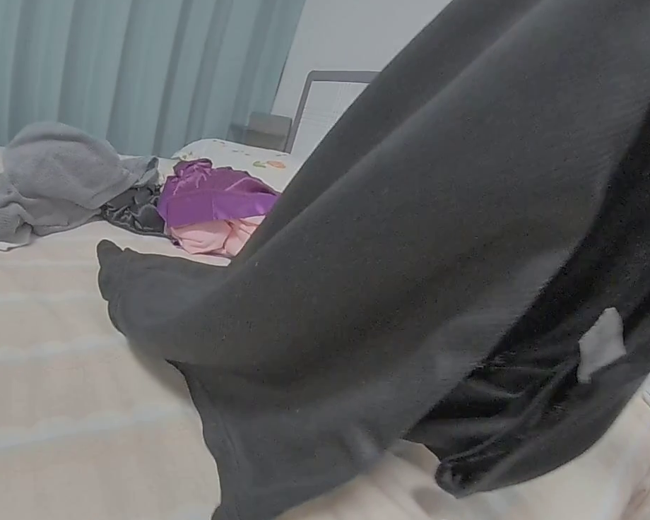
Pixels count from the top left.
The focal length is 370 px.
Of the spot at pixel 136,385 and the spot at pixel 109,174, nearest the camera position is the spot at pixel 136,385.
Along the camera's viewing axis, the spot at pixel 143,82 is 137.0 cm out.
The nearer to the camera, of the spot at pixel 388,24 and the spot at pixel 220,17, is the spot at pixel 388,24.
